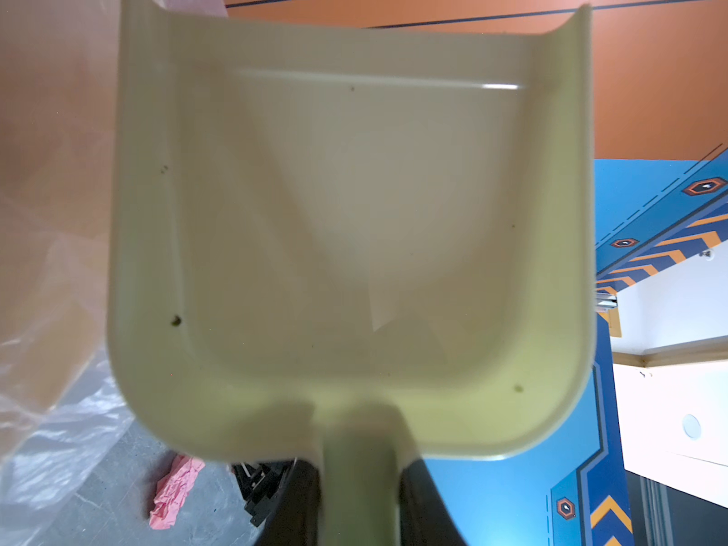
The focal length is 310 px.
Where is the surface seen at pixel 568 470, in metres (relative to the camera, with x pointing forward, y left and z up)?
(0.838, -0.548, -0.494)

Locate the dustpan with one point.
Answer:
(348, 213)

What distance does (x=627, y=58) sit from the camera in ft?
1.139

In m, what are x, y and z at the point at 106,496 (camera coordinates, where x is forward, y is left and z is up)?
(0.393, 0.332, -0.269)

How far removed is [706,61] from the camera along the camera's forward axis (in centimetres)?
34.0

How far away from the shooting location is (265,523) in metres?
0.063

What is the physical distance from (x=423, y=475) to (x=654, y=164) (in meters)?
0.616

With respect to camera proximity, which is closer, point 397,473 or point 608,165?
point 397,473

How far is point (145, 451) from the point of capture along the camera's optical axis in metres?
0.445

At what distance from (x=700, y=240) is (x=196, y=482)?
3.468 ft

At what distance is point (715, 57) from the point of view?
1.099 ft

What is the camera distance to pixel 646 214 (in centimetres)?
57.6

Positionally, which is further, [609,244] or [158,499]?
[609,244]

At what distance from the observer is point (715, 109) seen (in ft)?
1.262

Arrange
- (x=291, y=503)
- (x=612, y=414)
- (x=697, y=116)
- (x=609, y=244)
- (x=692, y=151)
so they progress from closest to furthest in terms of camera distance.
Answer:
(x=291, y=503) < (x=697, y=116) < (x=692, y=151) < (x=609, y=244) < (x=612, y=414)

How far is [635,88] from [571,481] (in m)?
0.886

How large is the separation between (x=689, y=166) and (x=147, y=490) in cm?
92.6

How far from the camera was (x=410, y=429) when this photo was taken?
0.079 m
